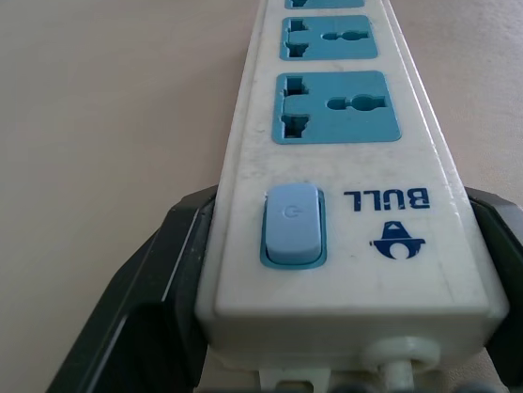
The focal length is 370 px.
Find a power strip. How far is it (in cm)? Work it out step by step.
Position in the image: (341, 130)
Opposite edges: (210, 229), (443, 139)
Apparent span = sqrt((443 - 210)^2 + (229 - 139)^2) = 250 px
True span: about 5.8 cm
Distance from the camera = focal length * true span / apparent span = 370 * 5.8 / 250 = 8.6 cm
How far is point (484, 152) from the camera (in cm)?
13.6
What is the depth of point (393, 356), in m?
0.068
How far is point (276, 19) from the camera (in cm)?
14.0
